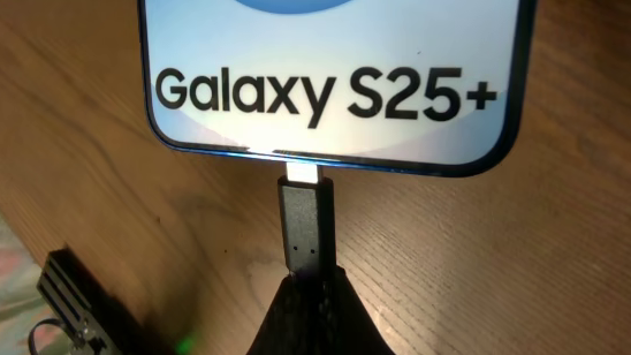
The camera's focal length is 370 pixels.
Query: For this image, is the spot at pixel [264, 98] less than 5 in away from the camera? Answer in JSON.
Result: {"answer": true}
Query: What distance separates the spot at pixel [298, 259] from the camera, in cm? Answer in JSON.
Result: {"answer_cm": 8.8}
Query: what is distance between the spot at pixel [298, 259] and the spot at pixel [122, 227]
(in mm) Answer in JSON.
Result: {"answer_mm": 404}
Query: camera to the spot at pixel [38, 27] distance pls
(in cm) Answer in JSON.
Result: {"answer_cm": 49.2}
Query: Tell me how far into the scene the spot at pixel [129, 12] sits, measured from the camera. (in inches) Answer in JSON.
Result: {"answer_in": 16.2}
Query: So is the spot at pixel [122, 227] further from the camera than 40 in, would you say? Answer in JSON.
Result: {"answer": false}
